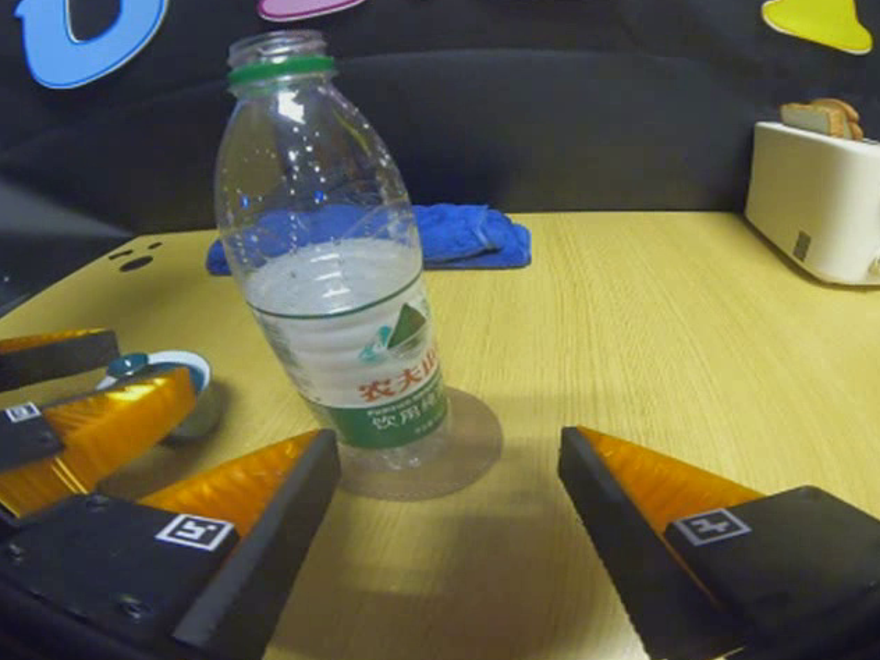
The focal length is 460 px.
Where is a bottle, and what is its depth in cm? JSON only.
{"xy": [315, 222], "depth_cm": 14.1}
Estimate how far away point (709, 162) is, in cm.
52.1
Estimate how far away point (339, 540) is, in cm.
18.9
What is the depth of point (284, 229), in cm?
14.1
